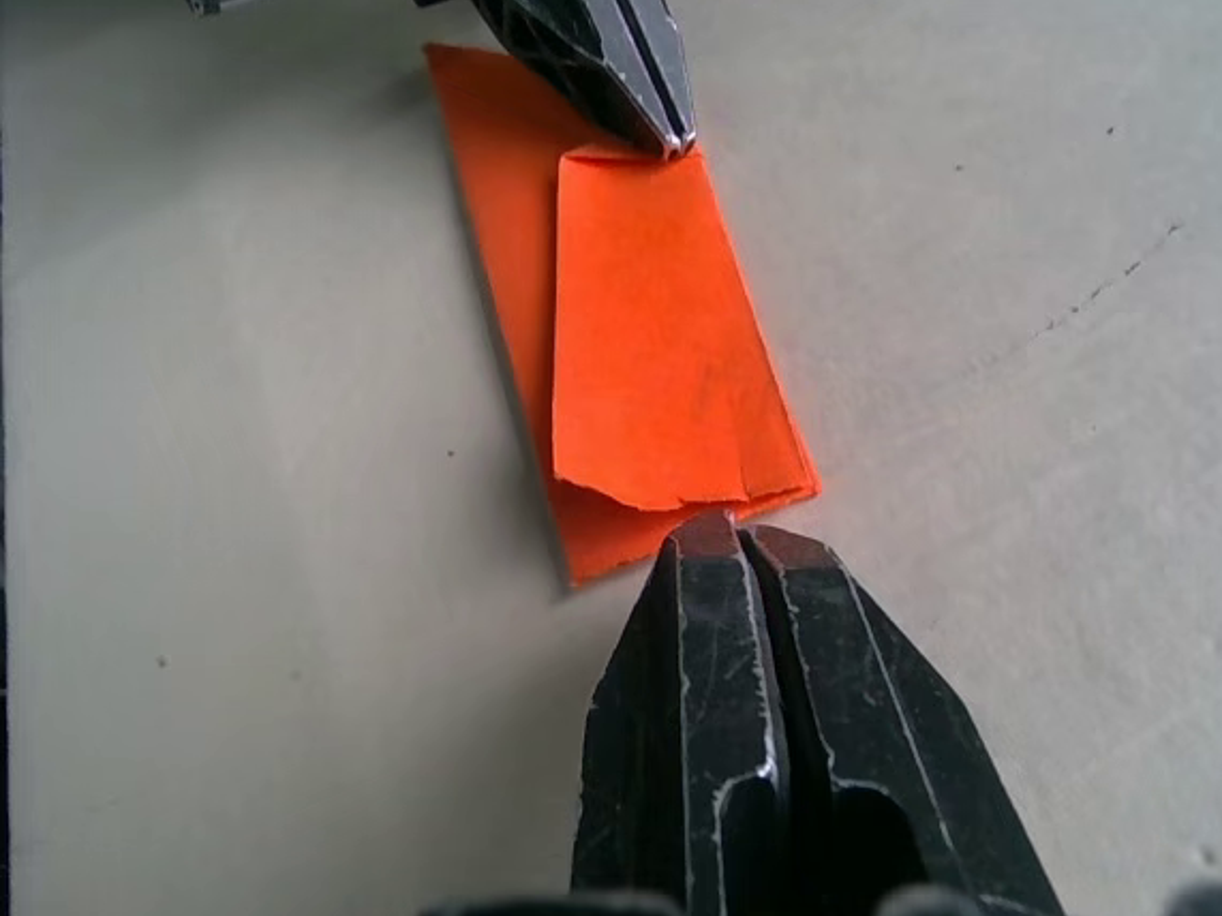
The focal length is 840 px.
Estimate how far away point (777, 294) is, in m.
0.136
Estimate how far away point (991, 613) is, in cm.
10.3
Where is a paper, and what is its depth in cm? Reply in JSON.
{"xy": [649, 390], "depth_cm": 13.1}
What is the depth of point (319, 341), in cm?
15.4
